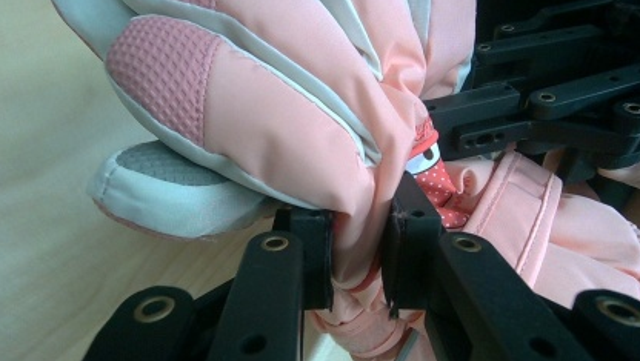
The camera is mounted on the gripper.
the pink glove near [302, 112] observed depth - 72 mm
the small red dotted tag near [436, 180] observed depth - 117 mm
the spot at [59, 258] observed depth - 164 mm
